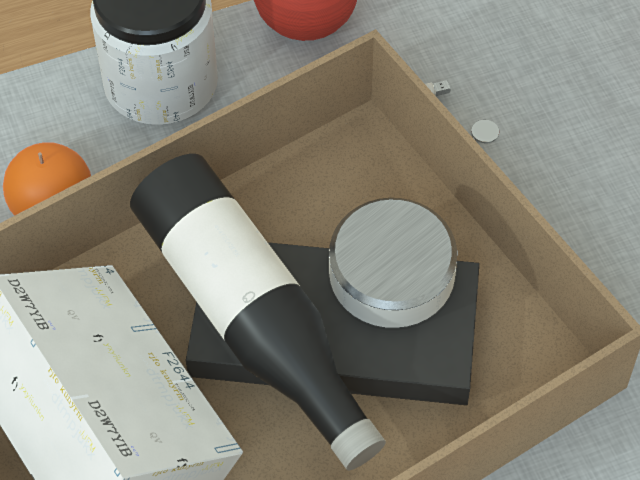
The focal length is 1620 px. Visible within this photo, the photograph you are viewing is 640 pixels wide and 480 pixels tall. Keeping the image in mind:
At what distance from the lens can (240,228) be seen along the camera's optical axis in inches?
41.33

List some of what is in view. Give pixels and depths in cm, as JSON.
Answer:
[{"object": "can", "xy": [392, 262], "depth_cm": 106.7}]

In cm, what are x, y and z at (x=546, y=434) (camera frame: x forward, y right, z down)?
(106.2, 14.8, 12.7)

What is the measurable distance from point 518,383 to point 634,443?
8.5 cm

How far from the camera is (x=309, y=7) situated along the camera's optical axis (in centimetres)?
120.1

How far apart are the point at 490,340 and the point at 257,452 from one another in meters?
0.178

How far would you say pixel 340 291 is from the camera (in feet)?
3.517

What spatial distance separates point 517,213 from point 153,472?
1.024ft

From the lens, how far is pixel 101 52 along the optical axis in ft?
3.819

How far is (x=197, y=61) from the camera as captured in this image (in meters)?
1.166

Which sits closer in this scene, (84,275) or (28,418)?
(28,418)

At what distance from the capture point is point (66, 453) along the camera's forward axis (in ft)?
3.166

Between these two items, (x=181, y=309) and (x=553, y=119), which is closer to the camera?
(x=181, y=309)

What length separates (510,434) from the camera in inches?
40.16

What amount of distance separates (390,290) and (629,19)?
1.154 ft

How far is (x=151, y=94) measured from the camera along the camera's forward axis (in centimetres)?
117.3

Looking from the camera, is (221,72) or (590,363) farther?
(221,72)

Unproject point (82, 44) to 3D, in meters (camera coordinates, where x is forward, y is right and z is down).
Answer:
(2.343, -0.343, -0.282)
